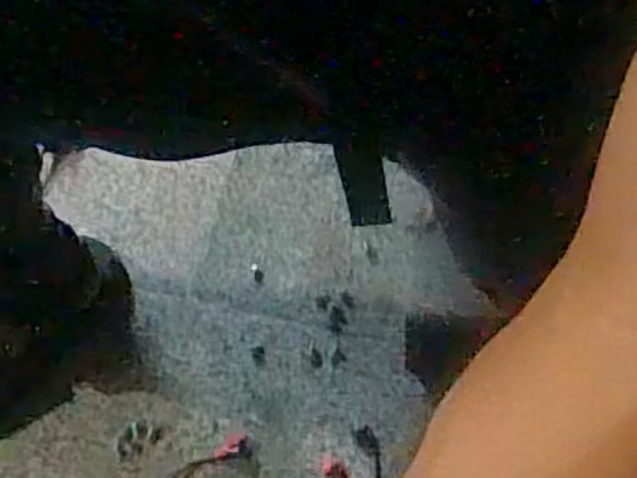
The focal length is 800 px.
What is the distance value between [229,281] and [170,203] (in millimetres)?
108

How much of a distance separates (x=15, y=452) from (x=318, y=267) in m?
0.317

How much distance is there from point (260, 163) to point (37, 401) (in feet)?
1.025

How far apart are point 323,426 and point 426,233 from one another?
212mm

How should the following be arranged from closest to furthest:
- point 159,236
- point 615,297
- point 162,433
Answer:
point 615,297
point 162,433
point 159,236

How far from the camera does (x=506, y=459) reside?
256mm

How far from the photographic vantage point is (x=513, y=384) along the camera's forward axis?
26.5cm

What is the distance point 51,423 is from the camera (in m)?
0.737

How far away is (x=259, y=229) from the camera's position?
806mm

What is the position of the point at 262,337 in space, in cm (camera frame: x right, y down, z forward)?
(-5.2, 9.4, 75.5)

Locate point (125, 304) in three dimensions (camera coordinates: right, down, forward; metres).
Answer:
(-0.184, 0.064, 0.780)

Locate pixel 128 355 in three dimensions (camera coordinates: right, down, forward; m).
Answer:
(-0.177, 0.110, 0.761)

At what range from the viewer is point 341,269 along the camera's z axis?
2.544ft

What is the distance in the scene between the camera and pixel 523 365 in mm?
265

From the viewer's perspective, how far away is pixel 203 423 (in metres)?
0.729

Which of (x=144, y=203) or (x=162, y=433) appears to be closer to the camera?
(x=162, y=433)

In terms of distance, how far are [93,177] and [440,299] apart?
377 mm

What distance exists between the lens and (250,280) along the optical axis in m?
0.783

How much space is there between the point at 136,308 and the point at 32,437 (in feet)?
0.479

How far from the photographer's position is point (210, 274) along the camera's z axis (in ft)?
2.588

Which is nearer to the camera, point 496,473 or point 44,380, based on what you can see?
point 496,473

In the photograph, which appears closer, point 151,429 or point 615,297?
point 615,297

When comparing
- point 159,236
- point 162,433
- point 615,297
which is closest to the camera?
point 615,297
